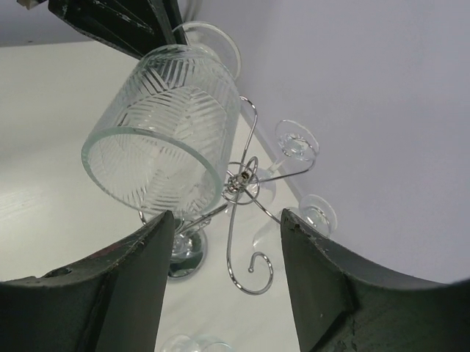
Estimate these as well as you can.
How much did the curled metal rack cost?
I can't tell from the photo how much the rack cost.

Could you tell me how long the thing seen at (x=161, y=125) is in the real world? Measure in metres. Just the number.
0.092

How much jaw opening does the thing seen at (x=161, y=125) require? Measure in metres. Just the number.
0.064

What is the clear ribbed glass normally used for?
It is normally used for holding drinks.

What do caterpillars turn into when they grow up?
Butterflies or moths

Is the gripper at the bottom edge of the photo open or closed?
The gripper is open, with a gap between its two black fingers.

